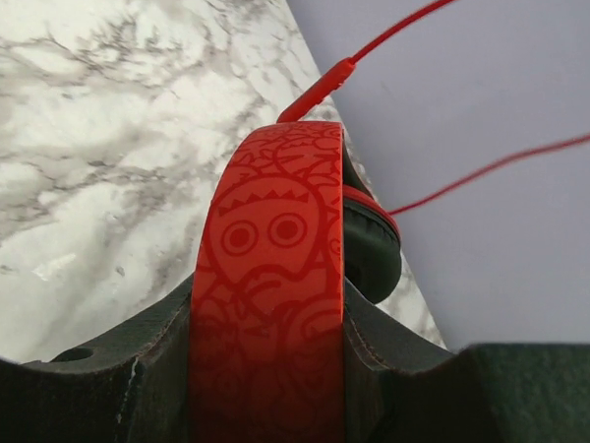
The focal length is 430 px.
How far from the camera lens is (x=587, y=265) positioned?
62.2 cm

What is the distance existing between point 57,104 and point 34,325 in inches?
6.91

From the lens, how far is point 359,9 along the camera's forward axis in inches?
25.41

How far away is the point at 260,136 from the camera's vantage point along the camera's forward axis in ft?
0.45

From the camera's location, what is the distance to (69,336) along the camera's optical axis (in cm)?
30.4

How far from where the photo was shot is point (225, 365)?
0.320 ft

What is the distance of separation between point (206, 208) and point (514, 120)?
0.45 meters

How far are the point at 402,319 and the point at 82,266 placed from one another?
500 millimetres

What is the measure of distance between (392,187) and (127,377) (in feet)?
2.30

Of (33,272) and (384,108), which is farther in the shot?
(384,108)

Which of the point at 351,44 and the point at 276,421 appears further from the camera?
the point at 351,44

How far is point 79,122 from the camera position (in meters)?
0.35

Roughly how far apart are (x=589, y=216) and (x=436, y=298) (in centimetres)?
27.8

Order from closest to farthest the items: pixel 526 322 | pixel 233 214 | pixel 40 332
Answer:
pixel 233 214
pixel 40 332
pixel 526 322

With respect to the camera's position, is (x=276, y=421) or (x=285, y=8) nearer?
(x=276, y=421)

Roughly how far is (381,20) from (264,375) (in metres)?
0.65

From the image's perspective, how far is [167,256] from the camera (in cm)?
38.4

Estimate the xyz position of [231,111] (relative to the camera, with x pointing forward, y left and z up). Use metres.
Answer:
(0.499, 0.075, 0.129)

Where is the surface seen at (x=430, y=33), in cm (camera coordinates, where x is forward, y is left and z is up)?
(60.9, -19.4, 26.9)

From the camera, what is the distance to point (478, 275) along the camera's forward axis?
715mm

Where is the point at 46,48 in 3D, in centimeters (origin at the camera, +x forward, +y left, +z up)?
(34.8, 20.7, 14.4)

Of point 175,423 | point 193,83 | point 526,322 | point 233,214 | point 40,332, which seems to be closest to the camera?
point 175,423

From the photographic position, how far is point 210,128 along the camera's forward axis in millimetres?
466
